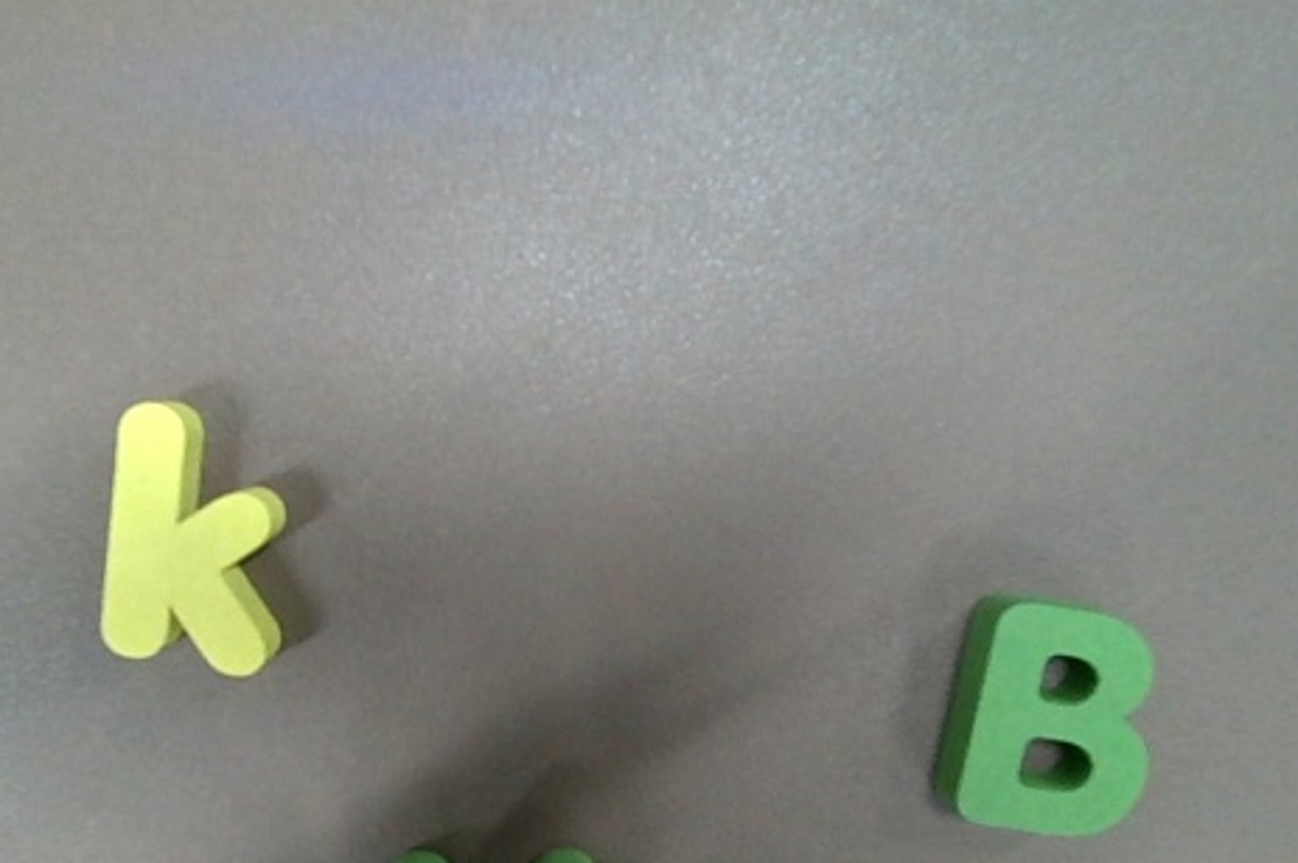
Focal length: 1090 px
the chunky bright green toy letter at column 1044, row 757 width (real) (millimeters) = 24
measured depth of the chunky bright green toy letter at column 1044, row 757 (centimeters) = 14.8
